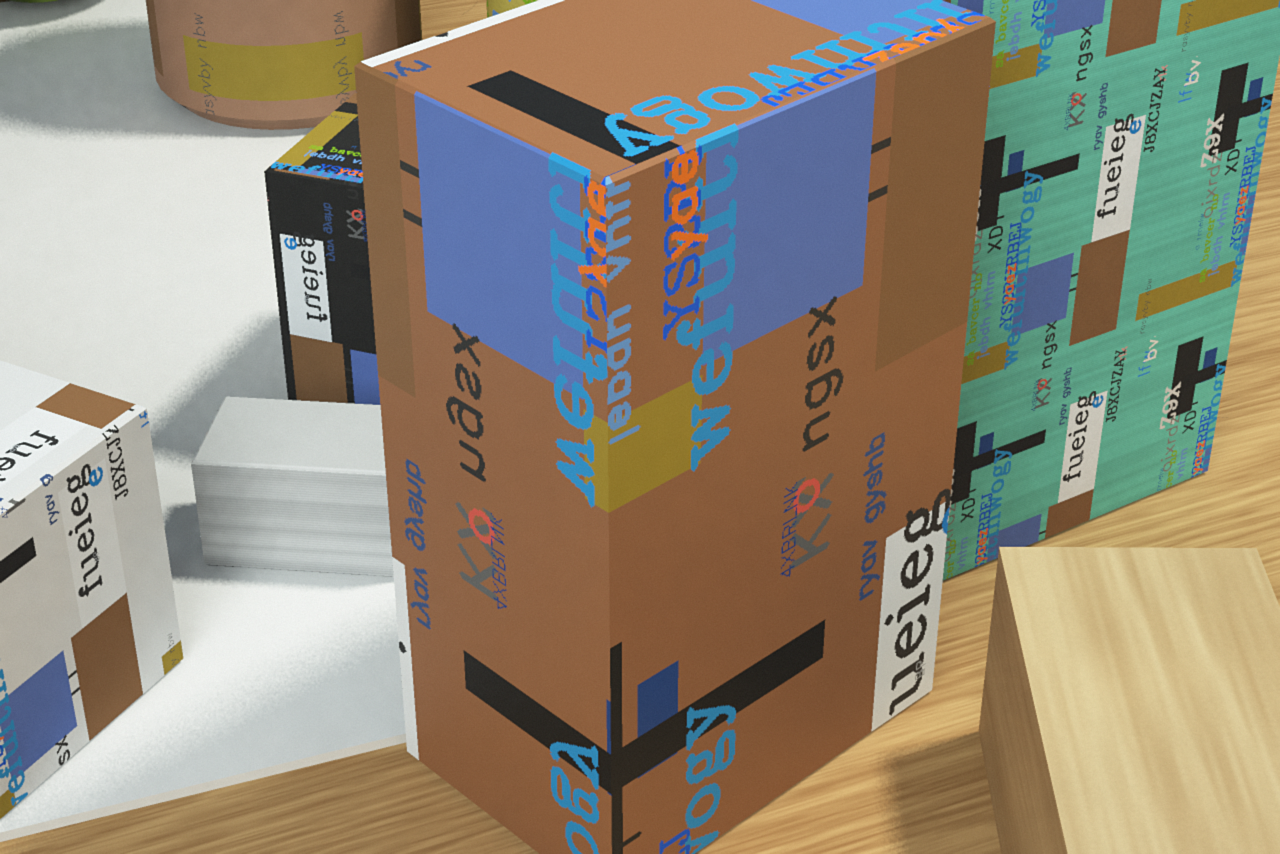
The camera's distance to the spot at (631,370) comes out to 33.9 cm.
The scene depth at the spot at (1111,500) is 50.5 cm.
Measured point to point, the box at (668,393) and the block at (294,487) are 14.8 cm apart.
